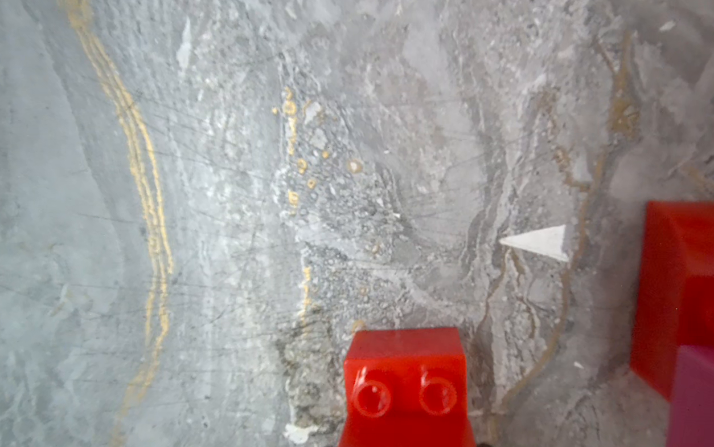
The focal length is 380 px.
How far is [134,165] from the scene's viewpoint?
12.2 cm

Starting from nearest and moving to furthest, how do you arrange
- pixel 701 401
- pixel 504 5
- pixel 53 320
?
1. pixel 701 401
2. pixel 504 5
3. pixel 53 320

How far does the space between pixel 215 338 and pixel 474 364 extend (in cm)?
8.0

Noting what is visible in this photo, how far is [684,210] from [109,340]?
0.17m

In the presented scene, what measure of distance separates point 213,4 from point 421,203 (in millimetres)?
75

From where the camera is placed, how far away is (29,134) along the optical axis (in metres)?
0.13

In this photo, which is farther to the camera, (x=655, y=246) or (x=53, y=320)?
(x=53, y=320)

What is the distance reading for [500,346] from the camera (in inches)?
4.30

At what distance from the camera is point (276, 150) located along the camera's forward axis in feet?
0.38

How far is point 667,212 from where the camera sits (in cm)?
9.2

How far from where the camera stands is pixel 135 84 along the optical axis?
4.70 inches

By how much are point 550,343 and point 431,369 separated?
0.05m

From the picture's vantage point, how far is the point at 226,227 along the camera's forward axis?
0.392ft

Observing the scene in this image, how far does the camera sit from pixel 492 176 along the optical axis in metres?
0.10

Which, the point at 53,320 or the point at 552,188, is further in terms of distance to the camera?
the point at 53,320

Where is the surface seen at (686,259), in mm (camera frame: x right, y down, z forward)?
(80, 8, 82)

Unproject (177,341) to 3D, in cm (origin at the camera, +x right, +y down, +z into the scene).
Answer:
(-5.5, 3.5, 12.6)

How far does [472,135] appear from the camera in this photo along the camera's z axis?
4.14 inches

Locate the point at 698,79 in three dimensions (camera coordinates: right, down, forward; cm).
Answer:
(9.2, -3.6, 9.4)

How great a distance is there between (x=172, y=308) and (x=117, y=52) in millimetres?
69

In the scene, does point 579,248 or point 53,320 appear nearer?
point 579,248

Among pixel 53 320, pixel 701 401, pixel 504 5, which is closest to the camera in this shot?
pixel 701 401

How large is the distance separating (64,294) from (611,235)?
16.6cm
